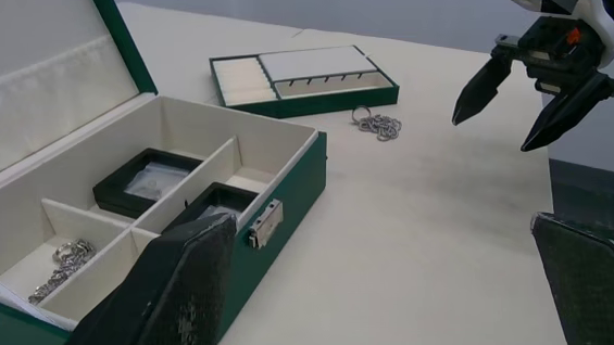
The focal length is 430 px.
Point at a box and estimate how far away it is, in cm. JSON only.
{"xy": [278, 85], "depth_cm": 51.2}
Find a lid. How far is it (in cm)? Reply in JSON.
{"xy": [71, 61], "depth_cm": 33.4}
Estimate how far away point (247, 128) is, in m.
0.37
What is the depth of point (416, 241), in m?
0.34
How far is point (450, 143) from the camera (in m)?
0.46
